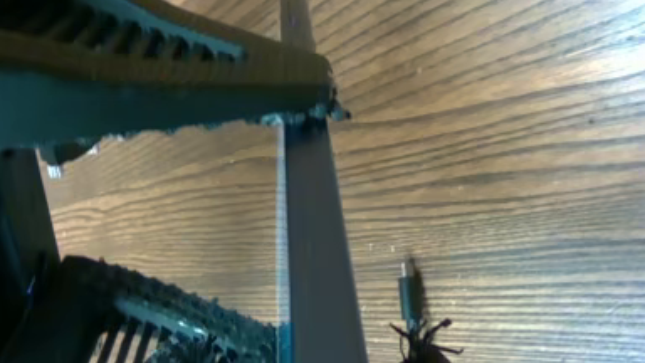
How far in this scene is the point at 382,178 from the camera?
27.1 cm

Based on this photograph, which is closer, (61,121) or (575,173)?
(61,121)

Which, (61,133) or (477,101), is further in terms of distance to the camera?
(477,101)

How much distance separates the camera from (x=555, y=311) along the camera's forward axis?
232mm

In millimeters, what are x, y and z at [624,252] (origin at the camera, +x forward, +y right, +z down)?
(212, 116, 27)

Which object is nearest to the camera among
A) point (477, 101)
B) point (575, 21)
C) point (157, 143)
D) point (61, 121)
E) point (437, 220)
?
point (61, 121)

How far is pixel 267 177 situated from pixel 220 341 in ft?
0.579

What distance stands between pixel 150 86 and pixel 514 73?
0.181m

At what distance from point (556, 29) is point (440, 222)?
97 millimetres

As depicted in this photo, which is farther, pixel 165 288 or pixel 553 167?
pixel 553 167

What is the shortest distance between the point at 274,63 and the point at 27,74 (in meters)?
0.039

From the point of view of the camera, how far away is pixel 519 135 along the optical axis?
0.228 meters

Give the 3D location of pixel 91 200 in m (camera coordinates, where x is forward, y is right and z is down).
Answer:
(0.440, -0.188, 0.016)

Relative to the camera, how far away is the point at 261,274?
0.334 meters

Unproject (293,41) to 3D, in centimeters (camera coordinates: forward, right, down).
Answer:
(13.7, -0.7, -3.5)

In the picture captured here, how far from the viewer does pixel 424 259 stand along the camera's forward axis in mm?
265

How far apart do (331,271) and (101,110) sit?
4.2cm

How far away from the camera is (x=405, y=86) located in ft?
0.838

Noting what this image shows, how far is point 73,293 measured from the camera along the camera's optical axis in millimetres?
156

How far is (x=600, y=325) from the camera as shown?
0.222 m

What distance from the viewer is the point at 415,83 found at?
252 mm

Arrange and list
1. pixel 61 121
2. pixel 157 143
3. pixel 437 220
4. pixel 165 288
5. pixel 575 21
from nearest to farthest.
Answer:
pixel 61 121
pixel 165 288
pixel 575 21
pixel 437 220
pixel 157 143

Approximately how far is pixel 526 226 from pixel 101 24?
7.51 inches
